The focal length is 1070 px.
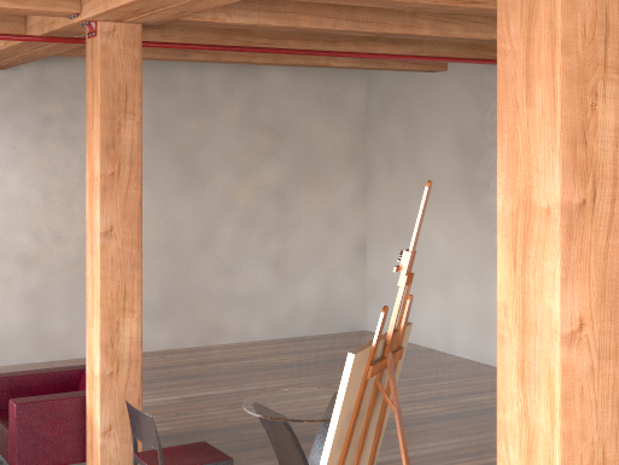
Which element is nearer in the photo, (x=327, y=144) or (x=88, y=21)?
(x=88, y=21)

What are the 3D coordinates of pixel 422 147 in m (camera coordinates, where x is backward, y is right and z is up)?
(-12.19, 1.30, 0.97)

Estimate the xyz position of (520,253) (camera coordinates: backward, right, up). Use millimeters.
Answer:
(-3210, 636, -61)

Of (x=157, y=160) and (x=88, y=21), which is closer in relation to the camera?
(x=88, y=21)

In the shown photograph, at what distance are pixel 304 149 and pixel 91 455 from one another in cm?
633

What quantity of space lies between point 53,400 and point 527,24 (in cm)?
504

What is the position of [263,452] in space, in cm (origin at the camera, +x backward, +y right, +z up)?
(-812, -34, -163)

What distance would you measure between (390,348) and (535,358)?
0.89 metres

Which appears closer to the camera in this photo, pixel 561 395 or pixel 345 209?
pixel 561 395

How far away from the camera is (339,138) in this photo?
13.1m

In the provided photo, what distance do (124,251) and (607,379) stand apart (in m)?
4.40

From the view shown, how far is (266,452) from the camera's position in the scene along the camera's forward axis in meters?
8.12

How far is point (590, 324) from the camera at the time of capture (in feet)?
10.3

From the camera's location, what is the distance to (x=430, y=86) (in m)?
12.0

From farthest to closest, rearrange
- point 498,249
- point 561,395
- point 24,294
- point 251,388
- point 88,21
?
point 24,294, point 251,388, point 88,21, point 498,249, point 561,395

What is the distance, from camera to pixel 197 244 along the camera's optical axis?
40.4 ft

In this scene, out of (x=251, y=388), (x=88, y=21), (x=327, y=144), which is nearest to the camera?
(x=88, y=21)

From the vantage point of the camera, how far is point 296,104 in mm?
12790

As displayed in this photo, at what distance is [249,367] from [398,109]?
359cm

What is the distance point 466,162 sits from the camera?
37.6 ft

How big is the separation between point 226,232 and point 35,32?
16.4ft

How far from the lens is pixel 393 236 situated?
12.8 meters

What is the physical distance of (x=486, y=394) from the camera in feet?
32.6
